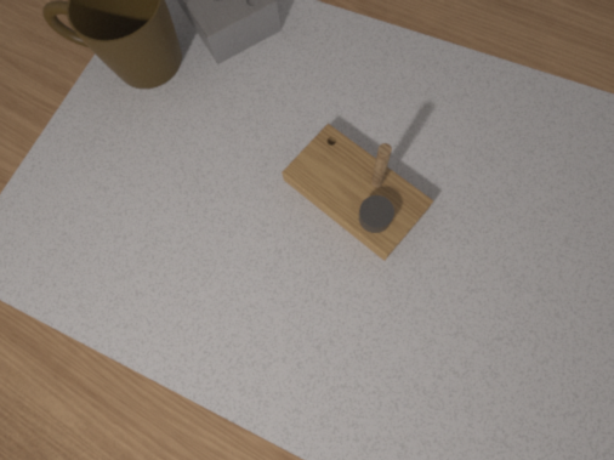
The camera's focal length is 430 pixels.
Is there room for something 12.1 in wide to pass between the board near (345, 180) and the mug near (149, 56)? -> no
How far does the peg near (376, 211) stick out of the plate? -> 0.5 in
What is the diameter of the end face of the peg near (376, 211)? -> 1.0 in
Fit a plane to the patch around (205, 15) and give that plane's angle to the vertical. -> 90 deg
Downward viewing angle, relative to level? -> 73 deg
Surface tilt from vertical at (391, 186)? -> 90 deg
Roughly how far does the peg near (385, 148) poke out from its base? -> 2.1 in
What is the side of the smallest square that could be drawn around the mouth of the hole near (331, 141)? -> 0.3 in
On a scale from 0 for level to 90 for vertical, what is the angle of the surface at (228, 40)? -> 90 deg
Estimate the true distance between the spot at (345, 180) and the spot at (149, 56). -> 7.3 in
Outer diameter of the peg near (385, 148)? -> 0.3 in
